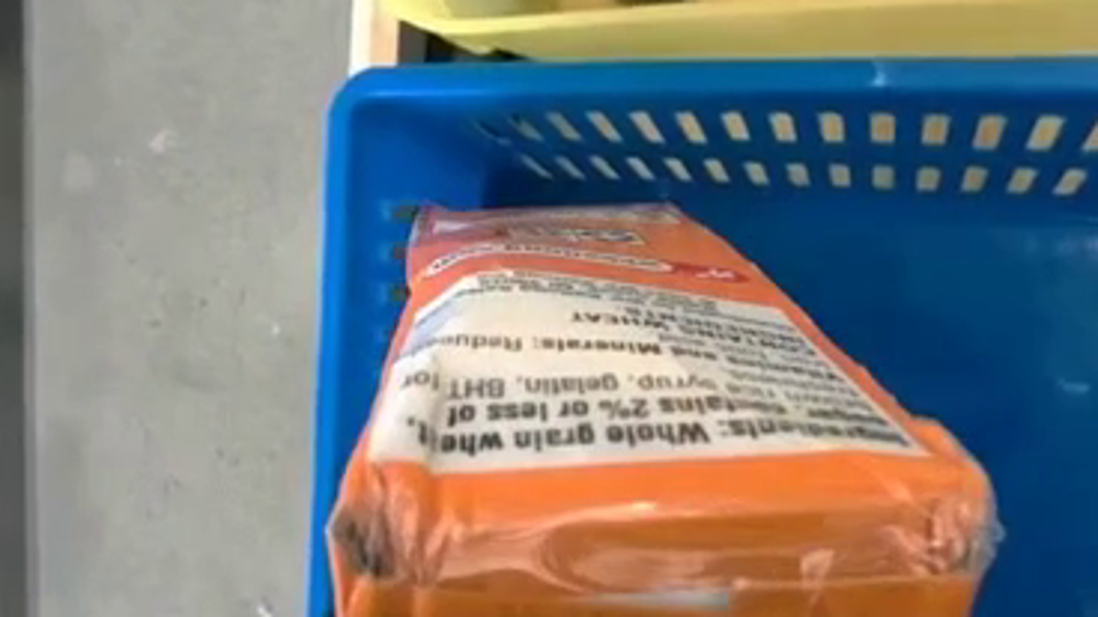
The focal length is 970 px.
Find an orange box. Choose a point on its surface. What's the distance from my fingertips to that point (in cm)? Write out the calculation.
Where the fingertips would meet: pixel (588, 593), depth ~ 11.0 cm
Orange box: pixel (657, 523), depth ~ 5.9 cm
Ahead = object depth - fingertip depth = 5.9 - 11.0 = -5.1 cm
Right of the fingertips ~ 0.0 cm
Down from the fingertips ~ -1.3 cm
Distance = sqrt(ahead**2 + right**2 + down**2) = sqrt((-5.1)**2 + 0.0**2 + (-1.3)**2) = 5.3 cm
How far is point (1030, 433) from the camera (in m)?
0.167
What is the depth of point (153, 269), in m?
1.270
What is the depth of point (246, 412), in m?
1.235
